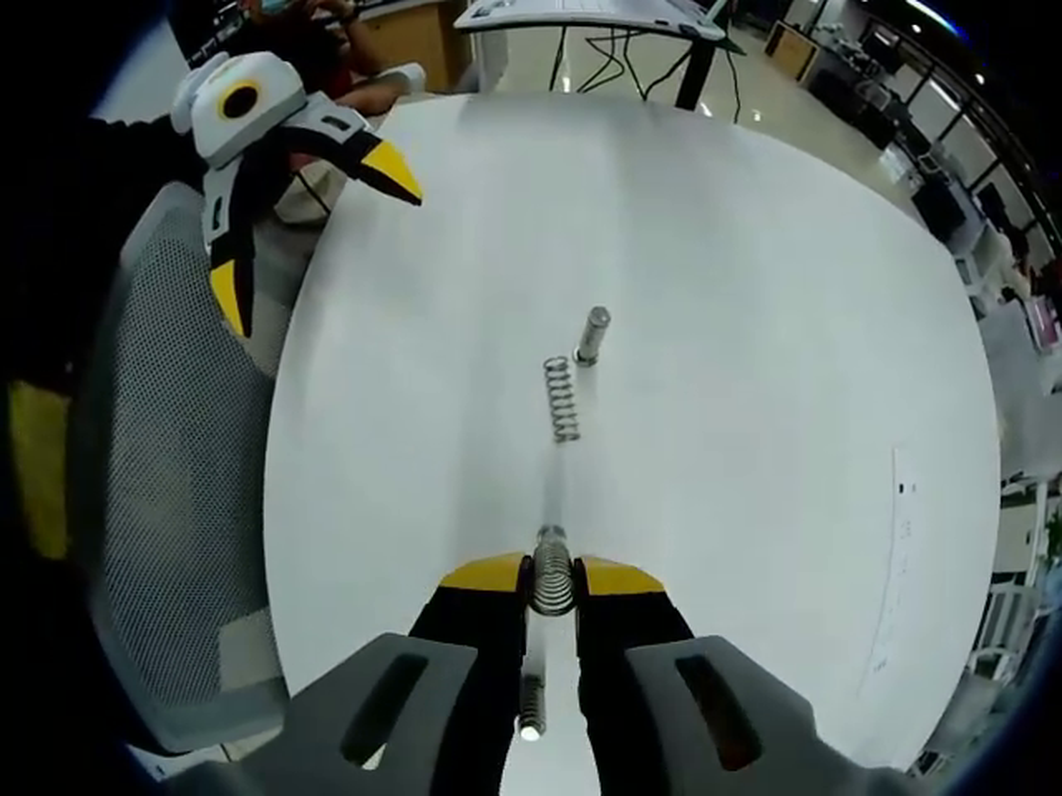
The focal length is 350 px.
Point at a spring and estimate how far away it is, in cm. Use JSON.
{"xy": [558, 380], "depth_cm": 22.6}
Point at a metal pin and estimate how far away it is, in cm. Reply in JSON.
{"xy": [599, 319], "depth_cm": 17.5}
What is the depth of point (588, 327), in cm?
18.6
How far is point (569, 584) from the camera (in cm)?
10.7
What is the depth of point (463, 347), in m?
0.23
